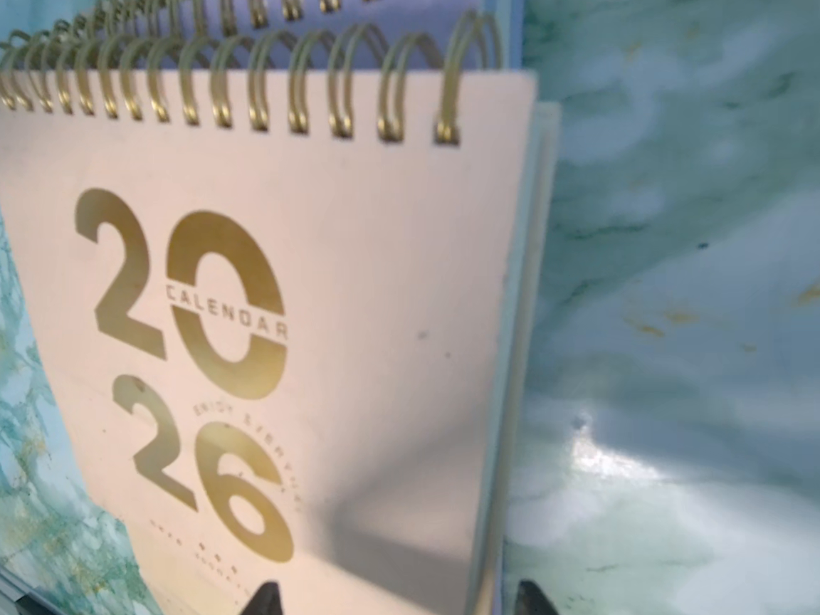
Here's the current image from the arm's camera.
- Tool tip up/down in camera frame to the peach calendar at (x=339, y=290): up
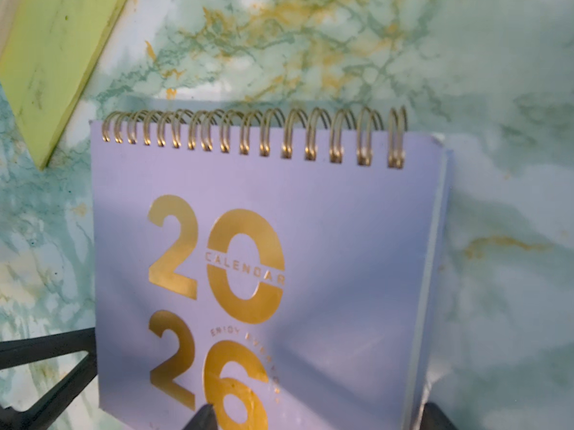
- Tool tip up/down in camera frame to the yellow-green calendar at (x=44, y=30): up
